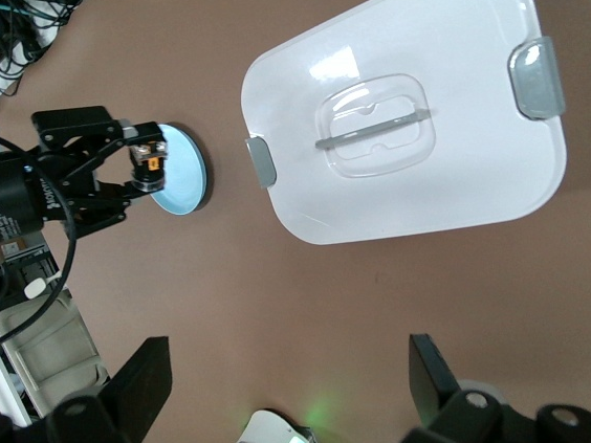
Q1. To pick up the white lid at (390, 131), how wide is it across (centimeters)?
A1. Close to 33.4 cm.

